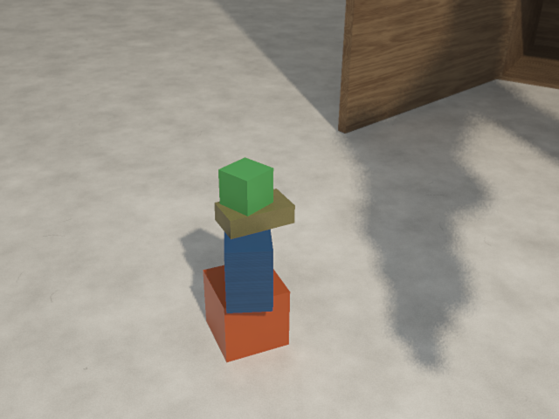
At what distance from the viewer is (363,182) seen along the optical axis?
0.680 meters

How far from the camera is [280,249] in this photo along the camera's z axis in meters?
0.558

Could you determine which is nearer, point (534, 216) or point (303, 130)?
point (534, 216)

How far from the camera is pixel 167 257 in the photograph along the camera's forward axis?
1.782 ft

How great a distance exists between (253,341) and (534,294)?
0.246 m

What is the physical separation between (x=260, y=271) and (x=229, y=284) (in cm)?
2.3

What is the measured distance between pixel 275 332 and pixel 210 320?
54 millimetres

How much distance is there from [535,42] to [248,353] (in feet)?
3.472

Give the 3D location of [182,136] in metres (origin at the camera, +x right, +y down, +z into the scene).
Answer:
(-0.129, -0.098, 0.794)

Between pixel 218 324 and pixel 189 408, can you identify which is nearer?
pixel 189 408

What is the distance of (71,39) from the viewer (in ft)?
4.090

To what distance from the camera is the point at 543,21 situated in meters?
1.194

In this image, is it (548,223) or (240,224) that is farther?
(548,223)

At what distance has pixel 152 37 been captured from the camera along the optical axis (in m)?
1.267

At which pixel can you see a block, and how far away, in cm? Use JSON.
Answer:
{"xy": [258, 219], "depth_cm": 39.2}

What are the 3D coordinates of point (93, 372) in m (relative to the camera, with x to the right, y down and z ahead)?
(-0.131, 0.115, 0.418)

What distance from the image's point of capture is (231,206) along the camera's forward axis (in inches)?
15.51

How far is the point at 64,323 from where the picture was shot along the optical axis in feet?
1.519
